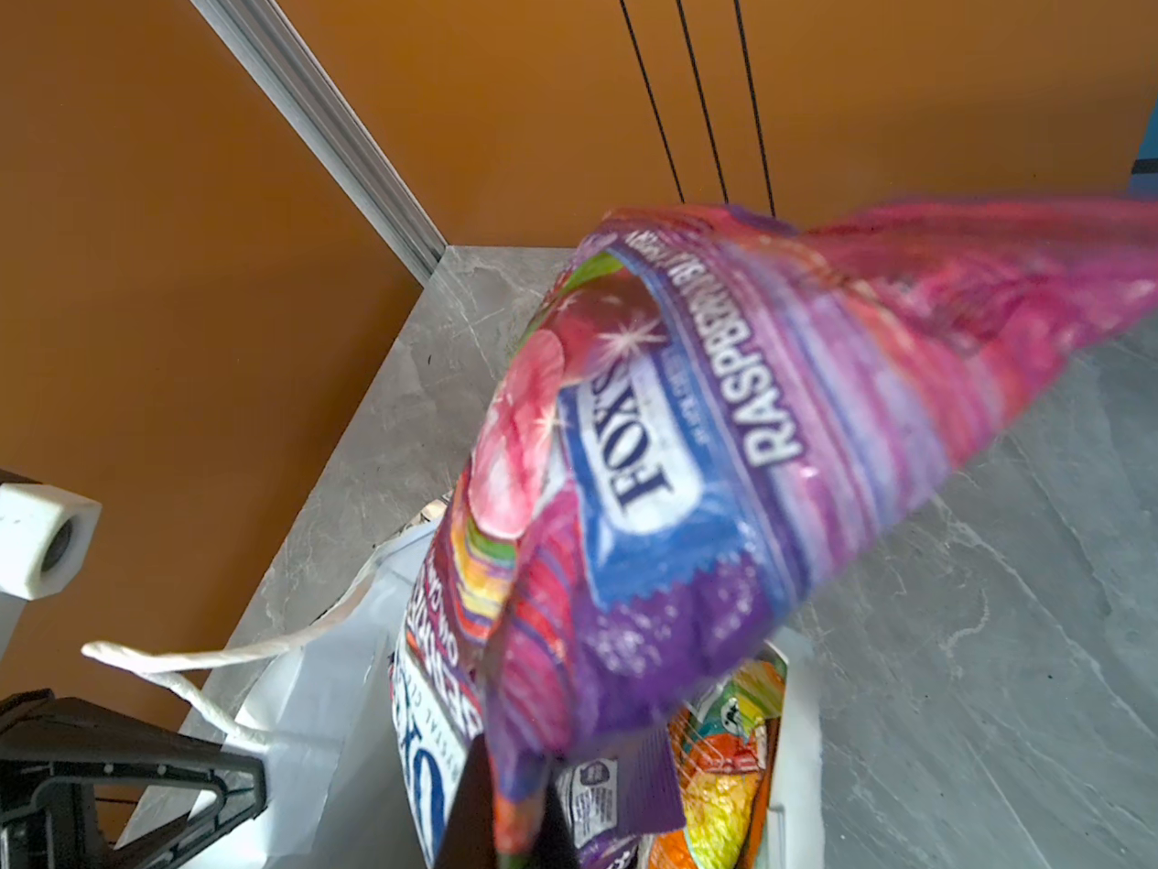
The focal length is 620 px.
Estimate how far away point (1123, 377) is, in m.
0.37
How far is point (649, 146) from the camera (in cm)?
50.1
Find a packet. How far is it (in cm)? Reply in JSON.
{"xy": [754, 380], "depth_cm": 7.3}
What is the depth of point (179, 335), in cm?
56.6
